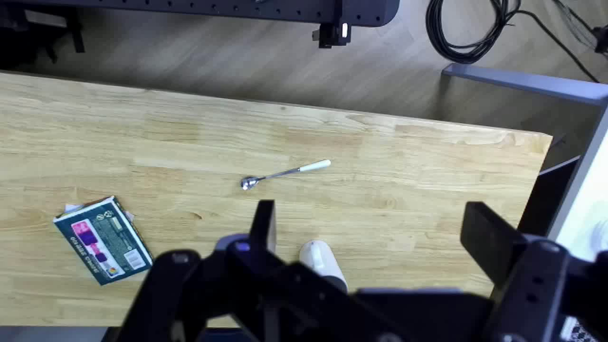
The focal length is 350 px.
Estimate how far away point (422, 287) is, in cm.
81.6
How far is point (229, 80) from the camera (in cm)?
127.8
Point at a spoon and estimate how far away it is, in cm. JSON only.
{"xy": [285, 173], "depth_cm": 67.3}
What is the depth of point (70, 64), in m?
1.196
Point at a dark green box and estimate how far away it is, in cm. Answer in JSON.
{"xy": [105, 241], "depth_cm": 65.1}
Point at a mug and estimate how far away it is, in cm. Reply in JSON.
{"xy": [323, 261], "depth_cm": 64.5}
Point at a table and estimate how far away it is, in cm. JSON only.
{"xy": [403, 180], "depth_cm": 71.0}
